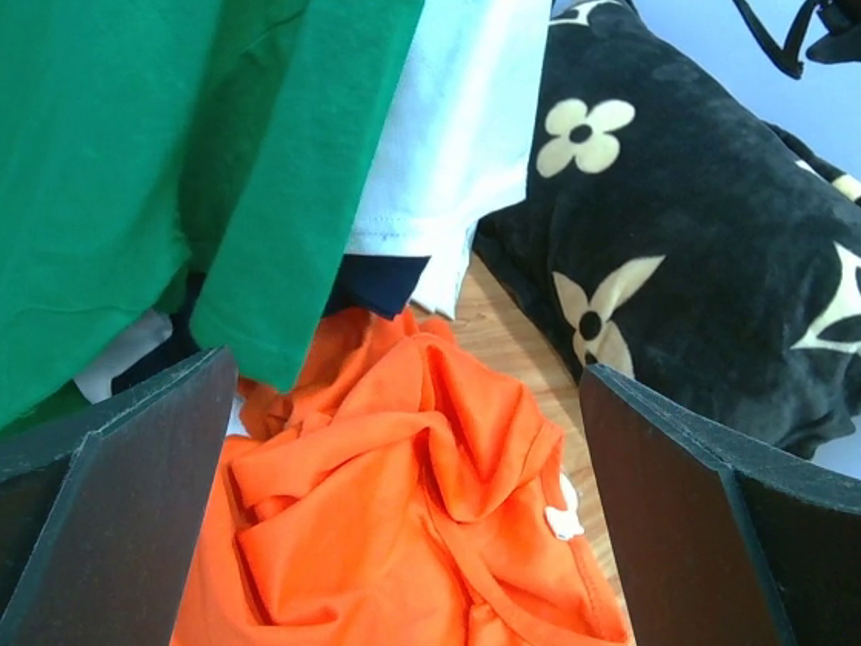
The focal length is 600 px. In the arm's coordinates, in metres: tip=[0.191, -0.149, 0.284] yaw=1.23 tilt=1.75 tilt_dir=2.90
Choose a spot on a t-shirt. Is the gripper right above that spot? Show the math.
T-shirt: pixel (145, 103)
Where the gripper would land: (235, 592)
Error right in the picture ≈ -0.099 m
Error up in the picture ≈ 0.103 m
Picture right, in the arm's axes = (cos(yaw), sin(yaw)) = (cos(1.23), sin(1.23)) = (0.334, 0.942)
Picture up, in the arm's axes = (-sin(yaw), cos(yaw)) = (-0.942, 0.334)
Move = error right × picture right + error up × picture up = -0.099 × (0.334, 0.942) + 0.103 × (-0.942, 0.334) = (-0.130, -0.059) m
Goal = tip + move = (0.191, -0.149) + (-0.130, -0.059) = (0.061, -0.208) m
Distance to move = √((-0.130)² + (-0.059)²) = 0.143 m
Lined up (within 0.02 m)? 0.143 ≥ 0.02, so no
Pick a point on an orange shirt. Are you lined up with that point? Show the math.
Orange shirt: pixel (377, 531)
Where the gripper would land: (235, 592)
Error right in the picture ≈ 0.061 m
Error up in the picture ≈ 0.048 m
Picture right, in the arm's axes = (cos(yaw), sin(yaw)) = (cos(1.23), sin(1.23)) = (0.334, 0.942)
Picture up, in the arm's axes = (-sin(yaw), cos(yaw)) = (-0.942, 0.334)
Move = error right × picture right + error up × picture up = 0.061 × (0.334, 0.942) + 0.048 × (-0.942, 0.334) = (-0.025, 0.073) m
Goal = tip + move = (0.191, -0.149) + (-0.025, 0.073) = (0.166, -0.076) m
Distance to move = √((-0.025)² + 0.073²) = 0.077 m
Lined up (within 0.02 m)? 0.077 ≥ 0.02, so no
